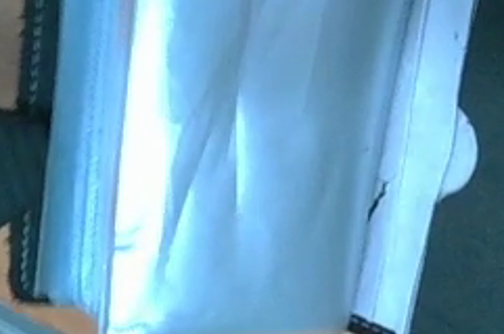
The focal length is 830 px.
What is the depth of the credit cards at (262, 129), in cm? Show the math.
Real size ~ 7.2 cm
Opposite edges: (54, 97), (383, 149)
Size in the image = sqrt((383 - 54)**2 + (149 - 97)**2) = 333 px
Distance from the camera = focal length * real size / size in the image = 830 * 7.2 / 333 = 17.9 cm
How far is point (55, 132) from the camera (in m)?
0.177
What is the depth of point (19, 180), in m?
0.177
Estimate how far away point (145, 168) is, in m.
0.162
